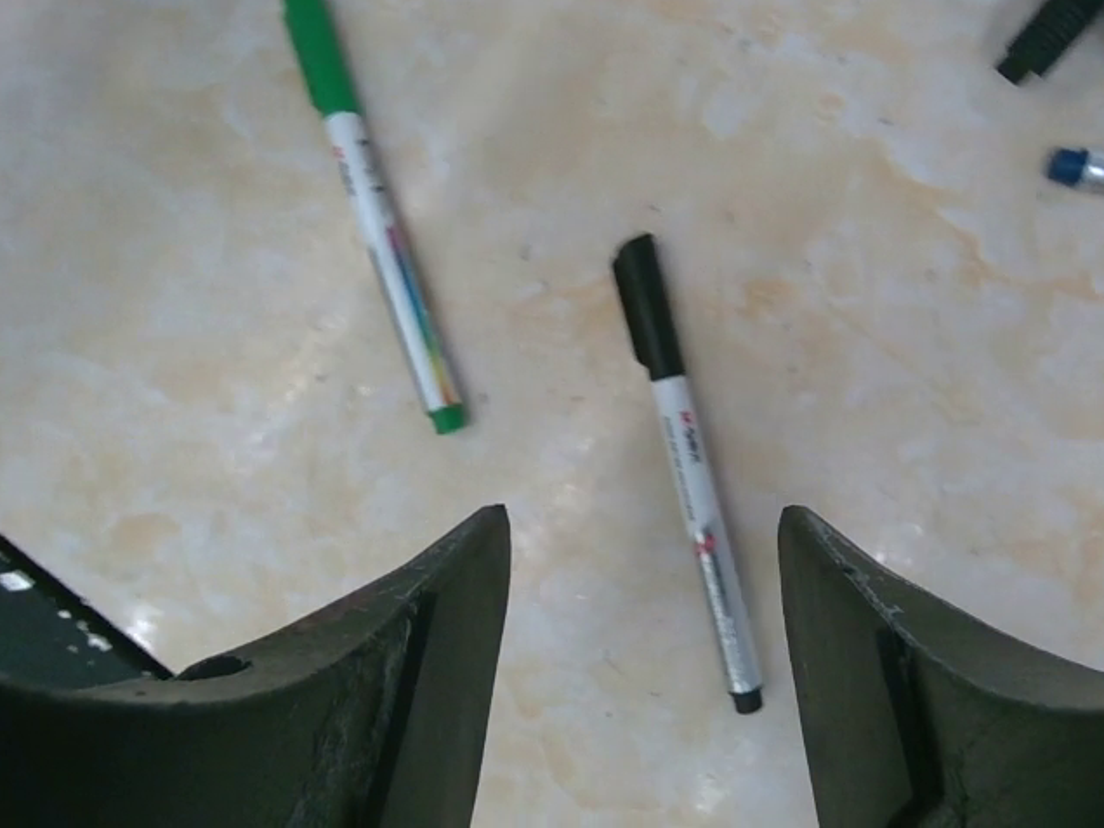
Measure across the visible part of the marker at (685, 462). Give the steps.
Real span ≈ 14.1 cm
Opposite edges: (629, 241), (749, 712)
Apparent span = √((749 − 629)² + (712 − 241)²) = 486 px
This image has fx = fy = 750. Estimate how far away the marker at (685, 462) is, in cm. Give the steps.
Distance from the camera = focal length × real span ÷ apparent span = 750 × 14.1 ÷ 486 = 21.8 cm
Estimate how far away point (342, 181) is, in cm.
23.1
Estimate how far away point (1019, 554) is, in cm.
21.7
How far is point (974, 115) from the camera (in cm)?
21.4
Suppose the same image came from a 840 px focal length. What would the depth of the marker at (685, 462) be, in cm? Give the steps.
Distance from the camera = focal length × real span ÷ apparent span = 840 × 14.1 ÷ 486 = 24.4 cm
